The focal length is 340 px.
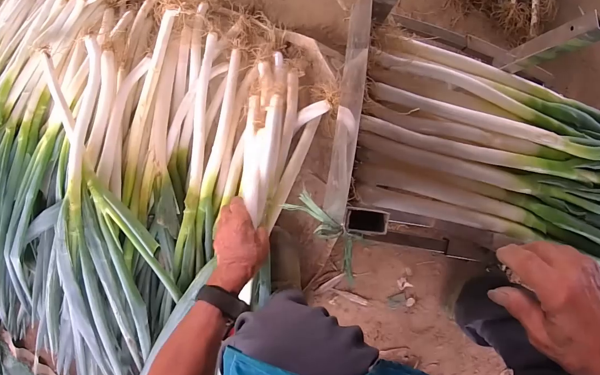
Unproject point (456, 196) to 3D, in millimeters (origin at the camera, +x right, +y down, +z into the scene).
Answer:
(227, 10, 453)

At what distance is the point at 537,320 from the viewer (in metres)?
0.20

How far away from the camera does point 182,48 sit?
0.59m

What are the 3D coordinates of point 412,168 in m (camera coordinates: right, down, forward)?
(0.153, -0.028, 0.442)

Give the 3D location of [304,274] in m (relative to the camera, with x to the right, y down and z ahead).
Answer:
(0.011, 0.174, 0.661)

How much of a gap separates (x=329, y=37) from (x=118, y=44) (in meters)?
0.42

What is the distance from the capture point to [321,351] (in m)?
0.23

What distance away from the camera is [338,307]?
26.10 inches

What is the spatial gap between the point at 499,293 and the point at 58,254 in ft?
2.03

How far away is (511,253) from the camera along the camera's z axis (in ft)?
0.78

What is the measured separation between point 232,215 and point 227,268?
0.09m

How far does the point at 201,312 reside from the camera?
0.39 meters

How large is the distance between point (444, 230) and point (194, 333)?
0.53 metres

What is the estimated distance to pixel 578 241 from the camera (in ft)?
1.35

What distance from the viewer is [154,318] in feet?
1.99

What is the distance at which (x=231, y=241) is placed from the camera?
0.48 metres

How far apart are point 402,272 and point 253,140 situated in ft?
1.32

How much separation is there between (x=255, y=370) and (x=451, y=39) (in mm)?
510
